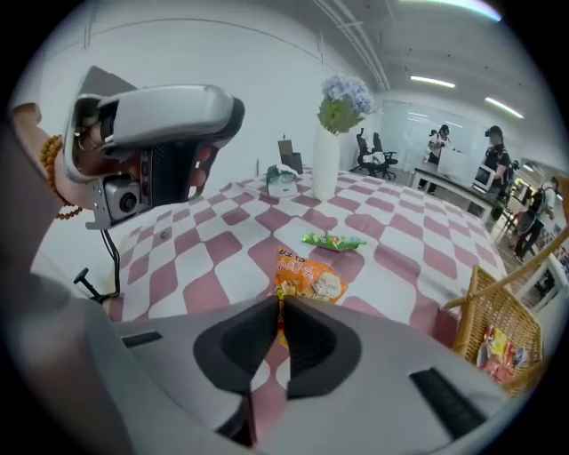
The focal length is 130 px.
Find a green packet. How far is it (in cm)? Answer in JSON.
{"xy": [334, 242], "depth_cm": 20.7}
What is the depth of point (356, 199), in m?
0.37
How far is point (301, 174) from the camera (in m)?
0.61
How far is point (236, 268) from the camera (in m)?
0.21
